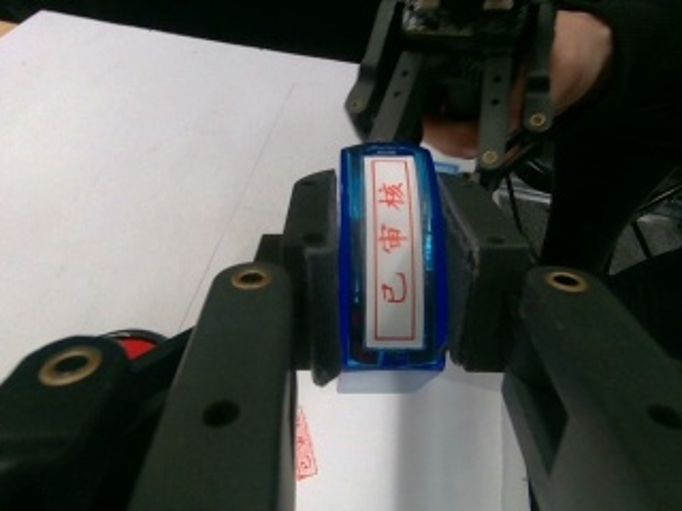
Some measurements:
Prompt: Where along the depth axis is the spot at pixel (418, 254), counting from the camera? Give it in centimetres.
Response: It's roughly 8.4 centimetres from the lens.

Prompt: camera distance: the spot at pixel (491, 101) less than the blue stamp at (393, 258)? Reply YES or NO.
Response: NO

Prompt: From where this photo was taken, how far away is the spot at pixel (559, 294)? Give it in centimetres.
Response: Approximately 7.3 centimetres.

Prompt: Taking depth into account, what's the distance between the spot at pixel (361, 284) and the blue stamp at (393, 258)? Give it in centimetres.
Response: Roughly 0.7 centimetres in a straight line.

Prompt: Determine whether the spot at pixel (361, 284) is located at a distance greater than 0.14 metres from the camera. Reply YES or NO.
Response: NO

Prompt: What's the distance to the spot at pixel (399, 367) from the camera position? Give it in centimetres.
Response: 8.7 centimetres.

